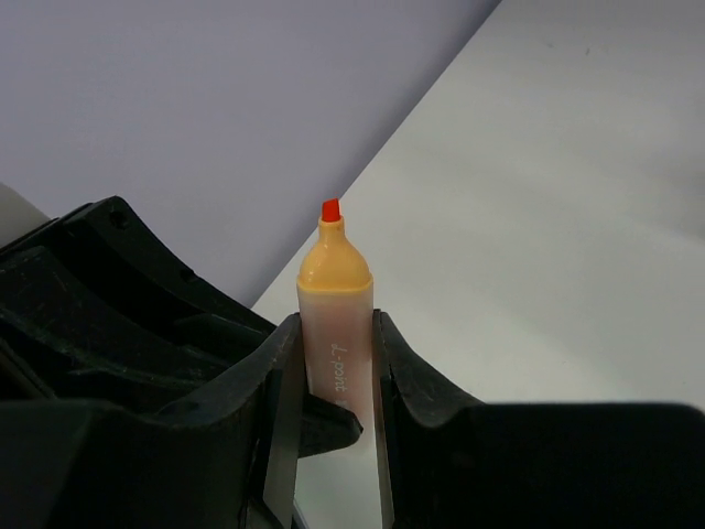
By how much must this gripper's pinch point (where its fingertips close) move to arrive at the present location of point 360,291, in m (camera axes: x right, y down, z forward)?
(0.007, -0.012, -0.012)

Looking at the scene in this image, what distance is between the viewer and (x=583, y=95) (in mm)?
443

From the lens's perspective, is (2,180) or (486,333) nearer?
(486,333)

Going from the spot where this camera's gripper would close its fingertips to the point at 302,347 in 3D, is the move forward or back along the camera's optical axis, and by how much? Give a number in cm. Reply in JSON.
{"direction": "back", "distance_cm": 1.9}

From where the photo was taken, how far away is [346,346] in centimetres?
14.3

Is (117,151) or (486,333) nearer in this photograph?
(486,333)

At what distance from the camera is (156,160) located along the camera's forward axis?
0.49 m

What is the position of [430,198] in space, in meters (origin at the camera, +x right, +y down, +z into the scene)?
(0.088, -0.080, 0.508)

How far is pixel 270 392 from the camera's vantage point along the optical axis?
0.09m

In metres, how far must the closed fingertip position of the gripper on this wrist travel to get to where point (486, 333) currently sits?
0.27

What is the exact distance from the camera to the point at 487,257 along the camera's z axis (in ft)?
1.39

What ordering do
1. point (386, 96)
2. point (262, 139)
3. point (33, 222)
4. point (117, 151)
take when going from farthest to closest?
point (386, 96) → point (262, 139) → point (117, 151) → point (33, 222)

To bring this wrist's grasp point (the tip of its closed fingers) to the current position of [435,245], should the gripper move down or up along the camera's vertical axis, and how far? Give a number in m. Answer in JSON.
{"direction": "up", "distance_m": 0.043}

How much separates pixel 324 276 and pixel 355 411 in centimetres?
5.2

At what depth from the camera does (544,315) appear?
36.4 cm

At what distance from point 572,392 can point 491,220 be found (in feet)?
0.60

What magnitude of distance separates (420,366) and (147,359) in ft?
0.28

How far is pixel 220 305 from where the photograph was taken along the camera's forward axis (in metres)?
0.16

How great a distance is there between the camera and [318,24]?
507mm

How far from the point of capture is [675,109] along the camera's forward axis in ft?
1.24

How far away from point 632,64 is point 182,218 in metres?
0.52

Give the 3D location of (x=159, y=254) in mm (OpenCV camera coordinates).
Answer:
(-70, -5, 156)

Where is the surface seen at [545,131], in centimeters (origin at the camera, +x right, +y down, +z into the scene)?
(19.9, -14.2, 45.1)

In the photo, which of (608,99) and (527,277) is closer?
(527,277)

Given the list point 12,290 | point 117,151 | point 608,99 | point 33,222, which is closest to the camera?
point 12,290

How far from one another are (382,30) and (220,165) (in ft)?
0.88

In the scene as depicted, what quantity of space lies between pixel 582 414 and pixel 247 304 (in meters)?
0.64
